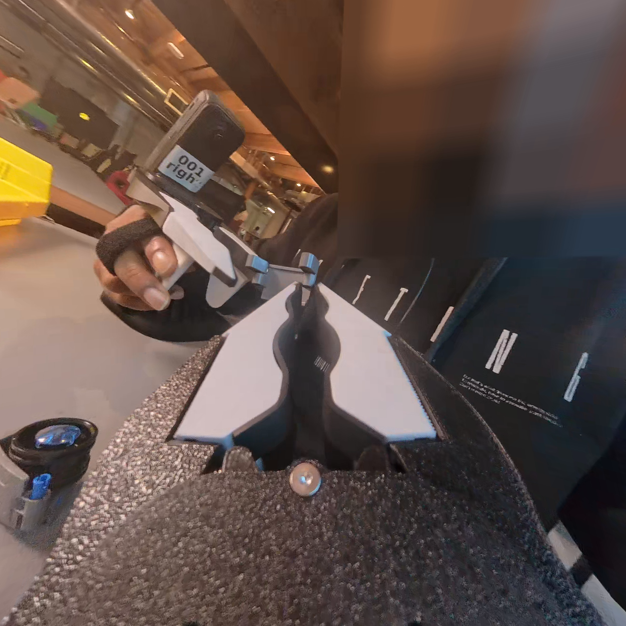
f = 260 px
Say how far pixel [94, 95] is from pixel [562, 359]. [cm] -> Around 650 centimeters.
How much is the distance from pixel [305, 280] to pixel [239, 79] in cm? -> ~485 centimeters
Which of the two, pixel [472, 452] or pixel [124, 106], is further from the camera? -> It's pixel [124, 106].
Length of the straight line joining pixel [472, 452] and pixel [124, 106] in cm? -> Roughly 663 centimeters in a straight line.
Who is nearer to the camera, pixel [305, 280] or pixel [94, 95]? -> Going with pixel [305, 280].
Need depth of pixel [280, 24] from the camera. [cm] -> That's 308 centimeters.
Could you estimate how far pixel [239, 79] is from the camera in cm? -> The camera is 364 centimeters from pixel [239, 79].
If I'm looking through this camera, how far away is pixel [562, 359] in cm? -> 20 centimeters or so.
